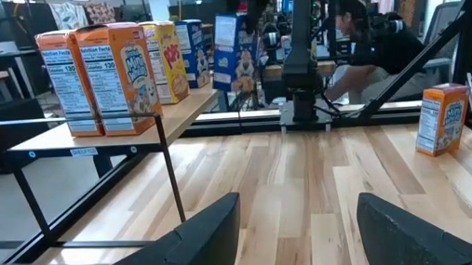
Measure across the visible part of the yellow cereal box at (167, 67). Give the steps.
Physical span ~ 12.2 cm
Edge pixels: (157, 22), (176, 102)
Span in the image = sqrt((176 - 157)**2 + (102 - 22)**2) = 82 px
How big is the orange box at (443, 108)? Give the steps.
Physical span ~ 12.9 cm
Edge pixels: (437, 154), (447, 83)
Span in the image = sqrt((447 - 437)**2 + (154 - 83)**2) = 72 px
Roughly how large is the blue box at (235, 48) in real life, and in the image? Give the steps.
Physical span ~ 11.9 cm
Edge pixels: (235, 91), (236, 14)
Span in the image = sqrt((236 - 235)**2 + (91 - 14)**2) = 77 px
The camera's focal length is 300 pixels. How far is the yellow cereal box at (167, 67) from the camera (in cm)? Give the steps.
Depth = focal length * physical span / span in the image = 300 * 12.2 / 82 = 44.6 cm
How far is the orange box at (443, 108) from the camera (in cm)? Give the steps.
Depth = focal length * physical span / span in the image = 300 * 12.9 / 72 = 53.8 cm
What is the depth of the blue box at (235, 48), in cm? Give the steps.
Depth = focal length * physical span / span in the image = 300 * 11.9 / 77 = 46.4 cm
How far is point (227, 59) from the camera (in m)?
0.486
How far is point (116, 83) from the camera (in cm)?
33.4
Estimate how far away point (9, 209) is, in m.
2.171
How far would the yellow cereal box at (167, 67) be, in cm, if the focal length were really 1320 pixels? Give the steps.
Depth = focal length * physical span / span in the image = 1320 * 12.2 / 82 = 196.4 cm
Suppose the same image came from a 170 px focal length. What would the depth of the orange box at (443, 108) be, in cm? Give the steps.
Depth = focal length * physical span / span in the image = 170 * 12.9 / 72 = 30.5 cm
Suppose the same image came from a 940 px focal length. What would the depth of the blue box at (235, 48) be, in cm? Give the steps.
Depth = focal length * physical span / span in the image = 940 * 11.9 / 77 = 145.3 cm
